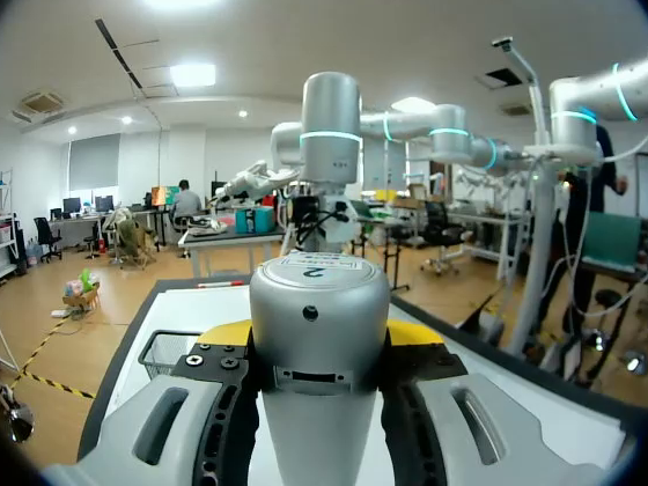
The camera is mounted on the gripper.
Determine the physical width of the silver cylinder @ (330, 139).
91 mm

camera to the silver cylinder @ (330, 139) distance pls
359 mm

